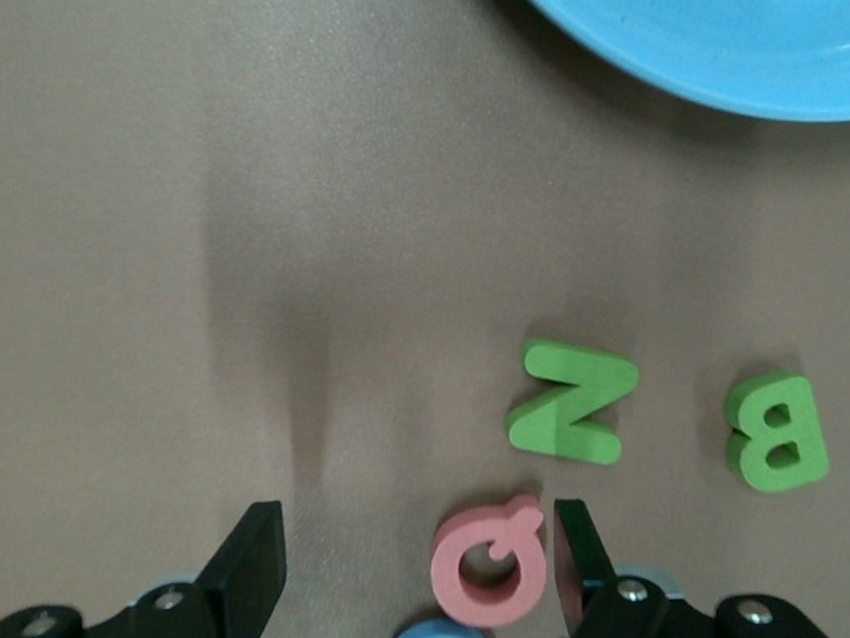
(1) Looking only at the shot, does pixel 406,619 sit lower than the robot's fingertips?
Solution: yes
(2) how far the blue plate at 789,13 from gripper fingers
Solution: approximately 165 millimeters
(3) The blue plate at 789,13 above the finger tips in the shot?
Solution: yes
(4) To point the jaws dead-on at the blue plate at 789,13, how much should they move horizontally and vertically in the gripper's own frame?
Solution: right: 97 millimeters, up: 133 millimeters
